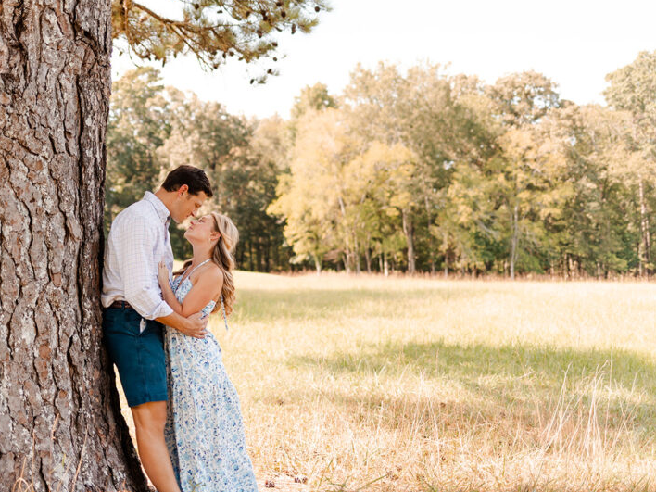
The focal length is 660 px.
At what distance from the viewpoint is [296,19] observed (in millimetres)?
6622

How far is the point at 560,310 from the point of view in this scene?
1348 centimetres

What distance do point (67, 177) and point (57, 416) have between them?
107 centimetres

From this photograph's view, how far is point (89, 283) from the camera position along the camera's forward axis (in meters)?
3.07

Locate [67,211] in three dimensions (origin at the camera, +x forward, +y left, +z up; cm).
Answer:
(296, 119, 16)

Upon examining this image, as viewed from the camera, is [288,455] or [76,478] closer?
[76,478]

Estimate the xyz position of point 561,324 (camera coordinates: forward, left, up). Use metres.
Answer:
(11.36, -3.92, -1.32)

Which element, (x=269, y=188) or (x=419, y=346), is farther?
(x=269, y=188)

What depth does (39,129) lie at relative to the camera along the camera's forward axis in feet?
9.41

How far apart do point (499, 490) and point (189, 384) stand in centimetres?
186

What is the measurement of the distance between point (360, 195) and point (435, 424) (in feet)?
106

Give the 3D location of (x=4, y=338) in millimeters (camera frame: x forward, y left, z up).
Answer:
(2788, 1398, -400)

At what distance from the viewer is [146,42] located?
7.99m

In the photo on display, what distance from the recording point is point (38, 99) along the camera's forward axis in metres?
2.87

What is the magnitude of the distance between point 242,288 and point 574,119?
26.4 metres

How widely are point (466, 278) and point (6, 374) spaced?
27.4 meters

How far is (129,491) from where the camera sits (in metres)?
3.14

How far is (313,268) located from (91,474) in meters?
48.1

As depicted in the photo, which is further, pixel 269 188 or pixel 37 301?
pixel 269 188

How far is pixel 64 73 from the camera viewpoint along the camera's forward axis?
2.94 m

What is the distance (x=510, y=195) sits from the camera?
3839 centimetres

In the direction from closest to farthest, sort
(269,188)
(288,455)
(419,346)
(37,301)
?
(37,301)
(288,455)
(419,346)
(269,188)

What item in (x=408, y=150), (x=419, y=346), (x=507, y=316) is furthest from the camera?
(x=408, y=150)
